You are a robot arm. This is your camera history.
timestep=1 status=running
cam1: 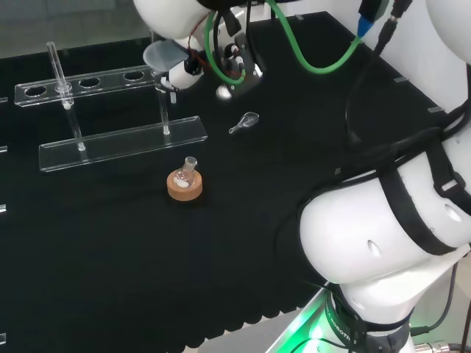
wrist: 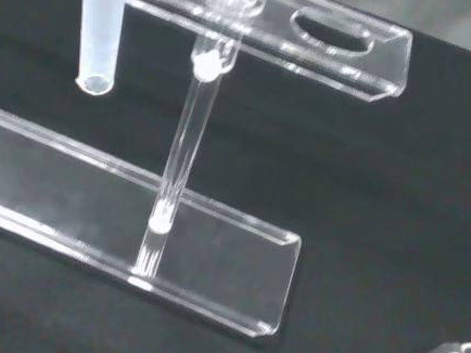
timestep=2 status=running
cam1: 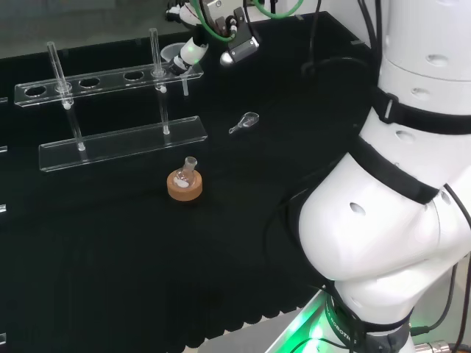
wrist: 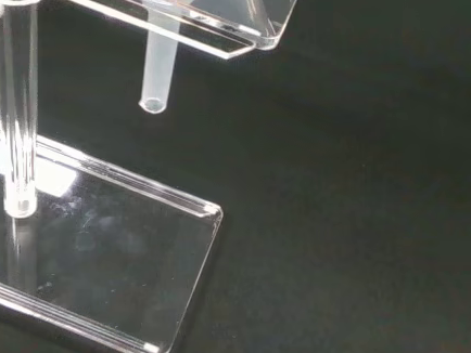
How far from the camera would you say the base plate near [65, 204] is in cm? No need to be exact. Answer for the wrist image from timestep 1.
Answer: 46 centimetres
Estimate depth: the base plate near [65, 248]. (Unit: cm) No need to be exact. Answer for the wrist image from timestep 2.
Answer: 33 centimetres
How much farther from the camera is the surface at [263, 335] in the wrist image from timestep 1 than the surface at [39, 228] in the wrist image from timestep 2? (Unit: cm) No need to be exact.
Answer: 9 centimetres
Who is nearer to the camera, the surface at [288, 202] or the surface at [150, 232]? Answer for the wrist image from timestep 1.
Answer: The surface at [150, 232]
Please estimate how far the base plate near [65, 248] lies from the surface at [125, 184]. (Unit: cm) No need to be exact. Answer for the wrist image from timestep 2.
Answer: 5 centimetres
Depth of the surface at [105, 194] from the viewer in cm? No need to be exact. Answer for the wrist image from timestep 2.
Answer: 36 centimetres
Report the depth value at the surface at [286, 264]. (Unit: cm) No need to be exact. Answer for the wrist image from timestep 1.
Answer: 48 centimetres
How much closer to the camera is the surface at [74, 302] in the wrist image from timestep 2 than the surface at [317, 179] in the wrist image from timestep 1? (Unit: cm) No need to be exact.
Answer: 25 centimetres
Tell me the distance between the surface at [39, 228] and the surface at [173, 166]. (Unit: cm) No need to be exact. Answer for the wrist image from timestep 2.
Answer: 9 centimetres
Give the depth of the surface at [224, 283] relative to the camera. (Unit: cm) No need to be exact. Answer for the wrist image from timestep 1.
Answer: 45 centimetres
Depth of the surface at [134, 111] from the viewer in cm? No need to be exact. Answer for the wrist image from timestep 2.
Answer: 41 centimetres
